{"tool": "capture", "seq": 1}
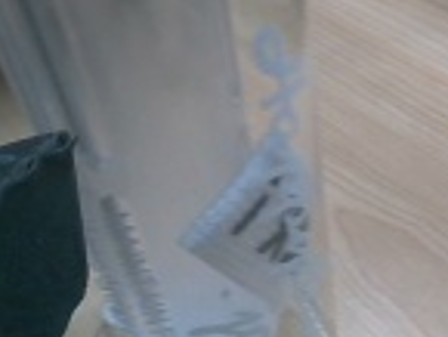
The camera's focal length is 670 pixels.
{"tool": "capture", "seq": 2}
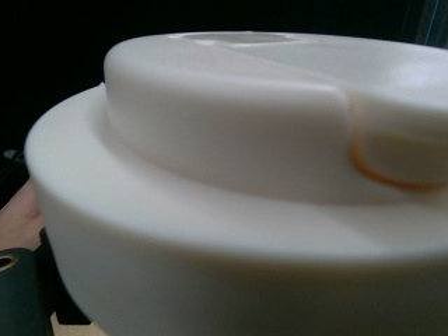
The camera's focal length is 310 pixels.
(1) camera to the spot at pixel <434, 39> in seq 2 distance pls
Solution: Around 1417 millimetres.
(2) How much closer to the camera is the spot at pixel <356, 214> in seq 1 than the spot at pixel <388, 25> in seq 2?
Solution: 1022 millimetres.
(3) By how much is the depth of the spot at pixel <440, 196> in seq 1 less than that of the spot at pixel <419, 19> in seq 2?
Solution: 984 millimetres.
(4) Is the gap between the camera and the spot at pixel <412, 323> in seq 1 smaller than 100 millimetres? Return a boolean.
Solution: False
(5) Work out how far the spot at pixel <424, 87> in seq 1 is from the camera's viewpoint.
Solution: Around 269 millimetres.
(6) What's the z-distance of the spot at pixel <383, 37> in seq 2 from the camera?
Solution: Around 1272 millimetres.
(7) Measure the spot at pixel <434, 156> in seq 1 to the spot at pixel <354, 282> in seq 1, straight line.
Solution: Around 64 millimetres.
